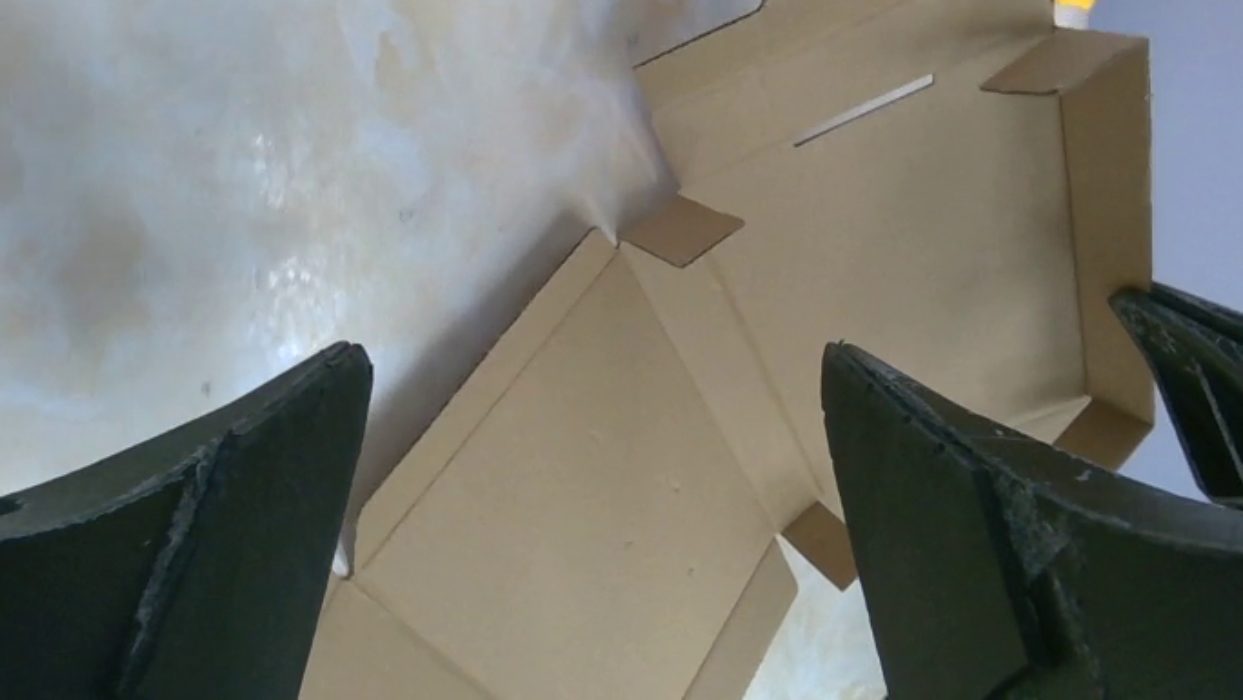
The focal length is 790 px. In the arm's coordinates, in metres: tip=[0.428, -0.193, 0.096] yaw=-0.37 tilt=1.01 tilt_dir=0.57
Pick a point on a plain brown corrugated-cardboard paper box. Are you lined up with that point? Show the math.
Plain brown corrugated-cardboard paper box: at (929, 235)
Spot straight below the gripper: (387, 312)
Offset right in the picture ≈ 0.186 m
Offset up in the picture ≈ 0.014 m
Picture right, in the arm's axes = (cos(yaw), sin(yaw)) = (cos(-0.37), sin(-0.37)) = (0.932, -0.362)
Picture up, in the arm's axes = (-sin(yaw), cos(yaw)) = (0.362, 0.932)
Move = offset right * picture right + offset up * picture up = 0.186 * (0.932, -0.362) + 0.014 * (0.362, 0.932) = (0.178, -0.054) m
New position = tip + move = (0.428, -0.193) + (0.178, -0.054) = (0.606, -0.247) m
Length of the move = sqrt(0.178^2 + (-0.054)^2) = 0.186 m
Lined up (within 0.02 m)? 0.186 >= 0.02, so no
